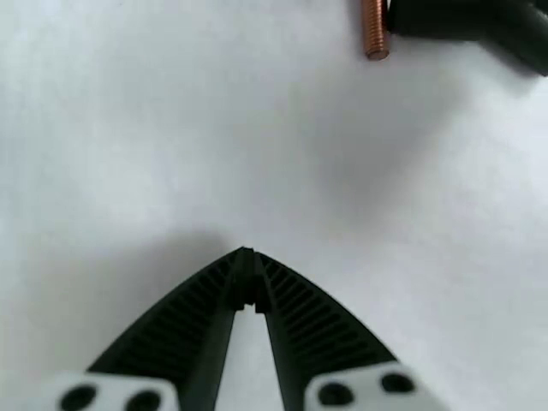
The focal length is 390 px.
From where the picture was taken, the spot at <245, 239> is about 14.5 cm away.
For the spot at <545, 326> versus the spot at <217, 273>, closer to the camera is the spot at <217, 273>.
The Euclidean distance from the spot at <217, 273> to the spot at <422, 49> measures 12.2 cm.
The estimated depth of the spot at <414, 17> from the camera is 14.5 cm.
The distance separating the spot at <245, 239> and the spot at <545, 326> is roughly 11.6 cm.
Measured from the camera, the spot at <71, 68> is 15.2 cm away.
The depth of the spot at <458, 311> is 14.5 cm.
